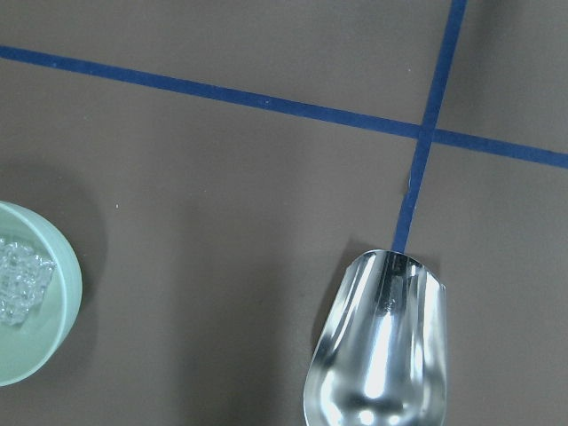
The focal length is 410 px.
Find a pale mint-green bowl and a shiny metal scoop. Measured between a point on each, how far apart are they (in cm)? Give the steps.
Pale mint-green bowl: pixel (28, 345), depth ≈ 32.2 cm
Shiny metal scoop: pixel (377, 368), depth ≈ 28.7 cm
Offset across the image ≈ 26.7 cm
Depth offset = 32.2 - 28.7 = 3.5 cm
Distance = sqrt(offset across the image^2 + depth offset^2) = sqrt(26.7^2 + 3.5^2) = 26.9 cm
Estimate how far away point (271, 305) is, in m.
0.323
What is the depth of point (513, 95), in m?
0.290
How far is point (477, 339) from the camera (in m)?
0.309
